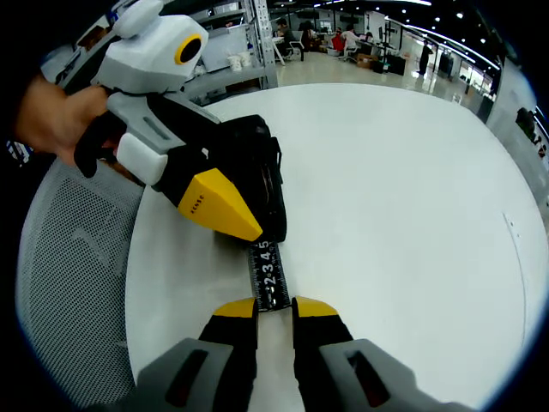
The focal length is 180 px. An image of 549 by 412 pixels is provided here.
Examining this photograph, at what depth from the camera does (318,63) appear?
2.855 metres

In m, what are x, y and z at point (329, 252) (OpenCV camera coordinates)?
(0.044, 0.034, 0.145)

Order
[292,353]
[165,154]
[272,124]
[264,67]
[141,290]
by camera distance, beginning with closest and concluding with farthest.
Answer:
[165,154], [292,353], [141,290], [272,124], [264,67]

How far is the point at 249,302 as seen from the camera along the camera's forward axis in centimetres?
9.9

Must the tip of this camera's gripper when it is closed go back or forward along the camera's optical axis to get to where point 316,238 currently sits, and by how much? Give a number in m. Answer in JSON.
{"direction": "forward", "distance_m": 0.029}

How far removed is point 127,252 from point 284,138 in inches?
10.62

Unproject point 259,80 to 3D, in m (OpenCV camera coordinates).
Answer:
(-0.111, -0.839, 0.924)

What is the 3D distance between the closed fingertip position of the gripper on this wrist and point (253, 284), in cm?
2.7

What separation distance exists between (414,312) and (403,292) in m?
0.024

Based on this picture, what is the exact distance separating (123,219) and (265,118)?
0.272 m

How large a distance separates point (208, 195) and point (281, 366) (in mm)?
130

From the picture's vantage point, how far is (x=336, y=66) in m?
2.676

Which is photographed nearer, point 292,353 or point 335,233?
point 292,353

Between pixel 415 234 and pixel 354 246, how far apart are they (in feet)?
0.231

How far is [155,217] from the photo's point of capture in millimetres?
190

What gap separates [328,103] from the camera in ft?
0.946

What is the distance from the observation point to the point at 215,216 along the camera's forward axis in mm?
97

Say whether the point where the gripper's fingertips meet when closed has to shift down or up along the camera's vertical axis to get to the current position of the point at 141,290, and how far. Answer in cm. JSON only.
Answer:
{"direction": "down", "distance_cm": 2.1}

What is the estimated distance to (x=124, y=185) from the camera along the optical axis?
0.653 feet

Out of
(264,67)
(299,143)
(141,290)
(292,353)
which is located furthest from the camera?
(264,67)

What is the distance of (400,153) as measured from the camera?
0.661 feet

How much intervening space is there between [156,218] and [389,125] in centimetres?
37.9

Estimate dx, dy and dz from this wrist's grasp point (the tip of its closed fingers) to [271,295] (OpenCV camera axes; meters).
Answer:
(-0.008, -0.008, -0.017)

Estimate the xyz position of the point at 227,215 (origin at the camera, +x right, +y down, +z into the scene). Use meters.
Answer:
(-0.027, 0.002, 0.098)

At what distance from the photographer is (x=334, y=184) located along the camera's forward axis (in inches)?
7.19

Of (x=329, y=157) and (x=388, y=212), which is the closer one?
(x=388, y=212)

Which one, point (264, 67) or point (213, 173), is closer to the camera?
point (213, 173)
